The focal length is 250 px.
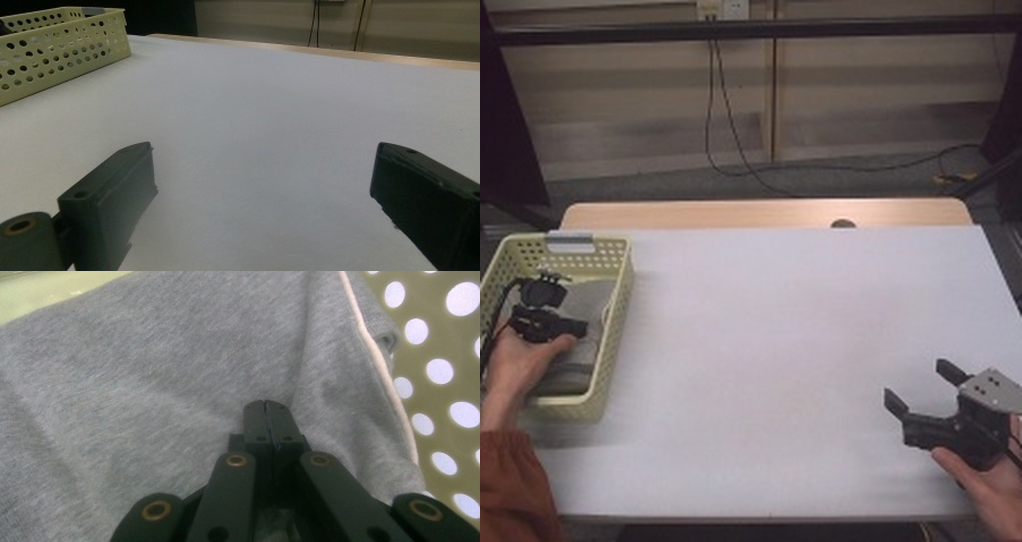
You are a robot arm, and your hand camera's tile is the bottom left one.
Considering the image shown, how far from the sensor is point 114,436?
94mm

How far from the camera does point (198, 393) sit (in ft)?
0.320

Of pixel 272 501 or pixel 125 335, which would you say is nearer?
pixel 272 501

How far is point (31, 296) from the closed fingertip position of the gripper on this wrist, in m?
0.140

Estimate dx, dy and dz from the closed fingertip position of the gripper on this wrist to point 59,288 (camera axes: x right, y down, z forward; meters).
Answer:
(-0.108, -0.072, 0.019)

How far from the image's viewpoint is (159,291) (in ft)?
0.365

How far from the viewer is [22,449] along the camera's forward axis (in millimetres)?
92

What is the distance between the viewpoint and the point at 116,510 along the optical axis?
90 mm

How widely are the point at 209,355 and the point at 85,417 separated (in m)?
0.054

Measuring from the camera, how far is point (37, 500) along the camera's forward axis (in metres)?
0.088

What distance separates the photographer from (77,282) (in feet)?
0.441

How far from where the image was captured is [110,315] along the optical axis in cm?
11.2

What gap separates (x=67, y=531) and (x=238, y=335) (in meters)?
0.097

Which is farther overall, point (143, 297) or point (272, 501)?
point (143, 297)

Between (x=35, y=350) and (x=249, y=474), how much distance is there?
9.9 centimetres

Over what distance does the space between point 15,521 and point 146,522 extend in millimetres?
67

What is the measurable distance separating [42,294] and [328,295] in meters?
0.147

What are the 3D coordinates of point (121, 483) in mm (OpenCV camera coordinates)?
(-44, 29, 92)

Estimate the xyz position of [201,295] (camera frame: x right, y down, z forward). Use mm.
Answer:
(-17, -50, 110)

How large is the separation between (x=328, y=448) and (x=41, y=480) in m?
0.107

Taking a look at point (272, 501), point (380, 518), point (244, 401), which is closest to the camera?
point (380, 518)

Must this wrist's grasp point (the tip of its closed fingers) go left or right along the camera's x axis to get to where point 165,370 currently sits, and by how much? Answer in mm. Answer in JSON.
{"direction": "left", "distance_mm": 39}

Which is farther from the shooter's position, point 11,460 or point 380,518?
point 11,460

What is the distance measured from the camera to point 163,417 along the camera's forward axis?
0.310ft

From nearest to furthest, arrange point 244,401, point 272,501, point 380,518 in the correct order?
1. point 380,518
2. point 272,501
3. point 244,401

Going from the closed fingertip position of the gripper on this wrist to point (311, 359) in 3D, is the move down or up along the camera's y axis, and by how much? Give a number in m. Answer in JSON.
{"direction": "up", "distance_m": 0.025}

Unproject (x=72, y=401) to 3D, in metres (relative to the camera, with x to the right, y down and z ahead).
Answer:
(-0.066, -0.002, 0.096)
